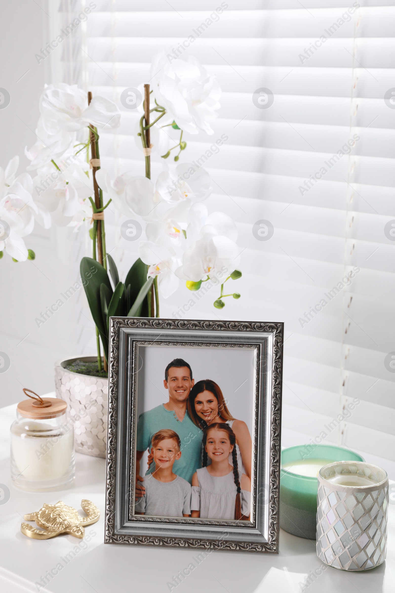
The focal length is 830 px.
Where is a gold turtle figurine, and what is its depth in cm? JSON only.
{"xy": [60, 520], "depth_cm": 86.8}
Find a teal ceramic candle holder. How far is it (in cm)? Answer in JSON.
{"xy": [305, 485], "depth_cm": 86.6}
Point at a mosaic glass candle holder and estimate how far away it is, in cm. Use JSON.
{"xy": [352, 516], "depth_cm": 79.7}
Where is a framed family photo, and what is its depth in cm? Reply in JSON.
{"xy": [193, 433], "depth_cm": 85.1}
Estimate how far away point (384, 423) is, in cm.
110.9
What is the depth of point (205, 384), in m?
0.852
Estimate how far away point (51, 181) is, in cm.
96.2
